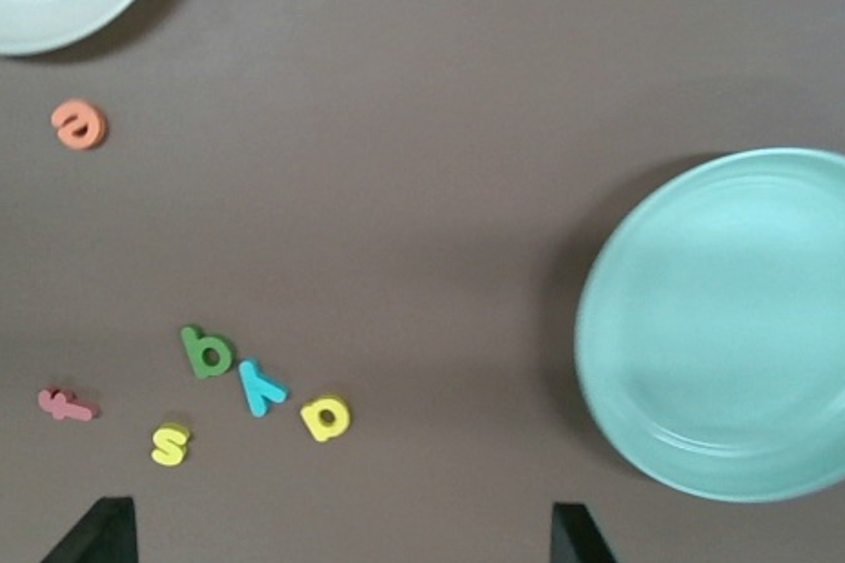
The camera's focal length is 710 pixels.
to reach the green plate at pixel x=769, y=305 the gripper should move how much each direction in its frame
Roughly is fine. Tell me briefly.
22cm to the right, 1cm up and 23cm forward to get there.
